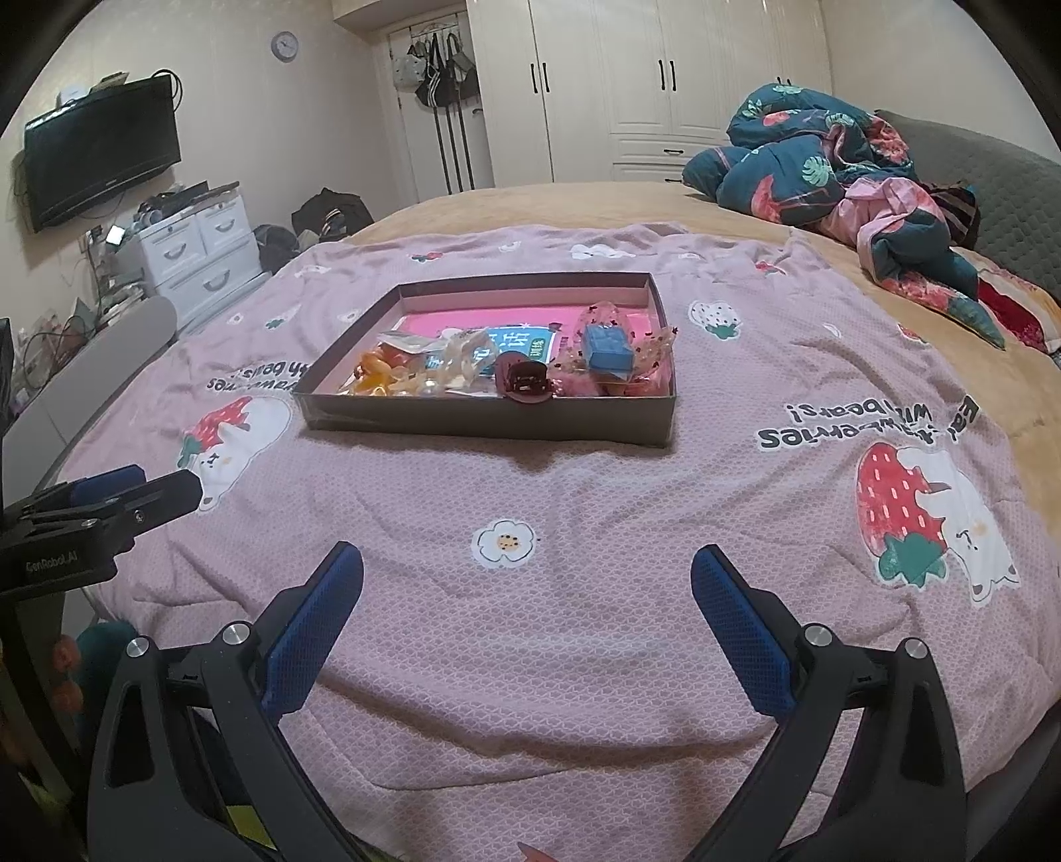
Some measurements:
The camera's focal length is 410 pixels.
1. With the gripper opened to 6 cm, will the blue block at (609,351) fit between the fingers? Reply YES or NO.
YES.
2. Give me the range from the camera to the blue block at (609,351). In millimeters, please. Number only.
264
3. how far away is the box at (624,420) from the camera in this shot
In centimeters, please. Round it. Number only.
26
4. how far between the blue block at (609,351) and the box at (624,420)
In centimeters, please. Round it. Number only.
5
